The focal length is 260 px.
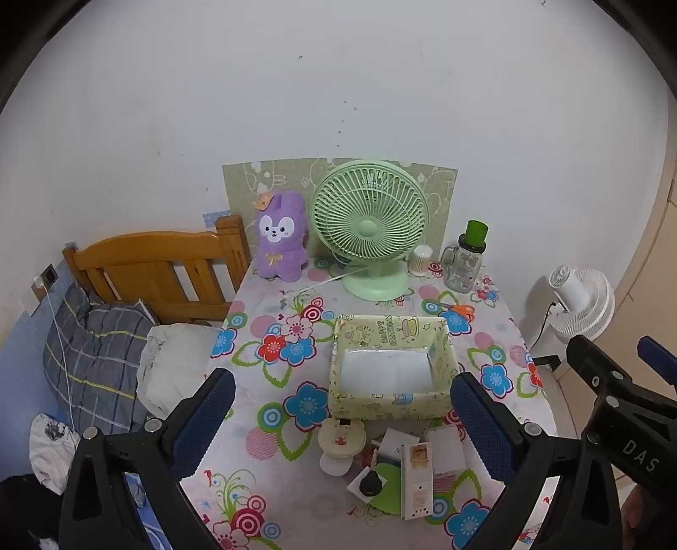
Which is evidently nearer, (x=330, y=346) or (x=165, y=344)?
(x=330, y=346)

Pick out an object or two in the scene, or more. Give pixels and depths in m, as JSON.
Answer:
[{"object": "green disc", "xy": [392, 482], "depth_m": 0.316}, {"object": "cotton-swab jar", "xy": [421, 260], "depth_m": 0.655}, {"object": "wooden bed", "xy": [157, 271], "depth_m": 0.744}, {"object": "round cream case", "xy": [342, 438], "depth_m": 0.359}, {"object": "purple plush", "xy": [282, 237], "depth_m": 0.604}, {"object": "yellow-green patterned box", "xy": [392, 366], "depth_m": 0.474}]

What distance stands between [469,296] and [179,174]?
86.0 cm

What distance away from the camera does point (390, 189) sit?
0.396m

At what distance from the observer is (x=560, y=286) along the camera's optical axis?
60.7 cm

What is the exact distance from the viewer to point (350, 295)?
63.3cm

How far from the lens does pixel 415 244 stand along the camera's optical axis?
487mm

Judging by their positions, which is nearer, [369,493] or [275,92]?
[369,493]

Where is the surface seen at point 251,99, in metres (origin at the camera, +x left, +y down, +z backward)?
(0.207, -0.454, -0.447)

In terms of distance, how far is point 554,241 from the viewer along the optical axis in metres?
0.672

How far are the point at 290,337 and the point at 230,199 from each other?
41.0 cm

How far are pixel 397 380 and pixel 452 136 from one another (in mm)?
571

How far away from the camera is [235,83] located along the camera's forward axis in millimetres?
413

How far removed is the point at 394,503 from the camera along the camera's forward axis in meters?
0.290

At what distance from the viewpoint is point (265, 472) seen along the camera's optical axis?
0.330 m

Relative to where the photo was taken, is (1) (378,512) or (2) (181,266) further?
(2) (181,266)

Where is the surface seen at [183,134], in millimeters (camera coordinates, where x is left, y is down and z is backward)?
(408, -417, -484)

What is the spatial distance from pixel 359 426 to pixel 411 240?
1.126ft
